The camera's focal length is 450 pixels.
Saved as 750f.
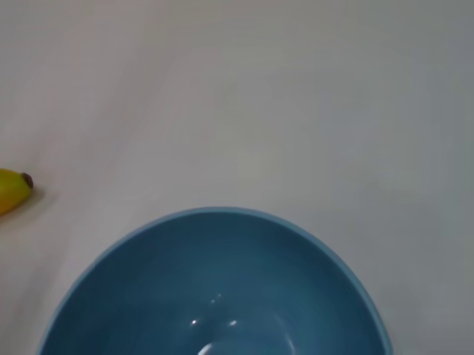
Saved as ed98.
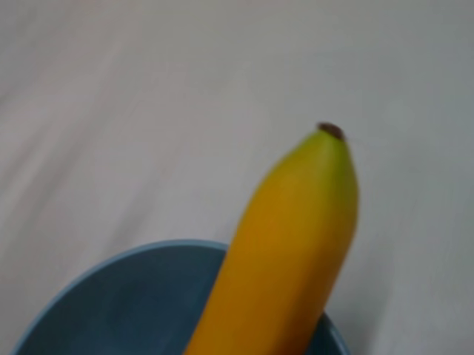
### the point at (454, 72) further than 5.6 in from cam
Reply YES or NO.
YES

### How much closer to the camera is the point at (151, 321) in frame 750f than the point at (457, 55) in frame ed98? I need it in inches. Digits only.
2.5

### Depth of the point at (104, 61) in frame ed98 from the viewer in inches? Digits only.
15.7

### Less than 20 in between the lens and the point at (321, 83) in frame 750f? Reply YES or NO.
YES

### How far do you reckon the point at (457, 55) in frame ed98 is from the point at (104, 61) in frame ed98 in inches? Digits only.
11.1

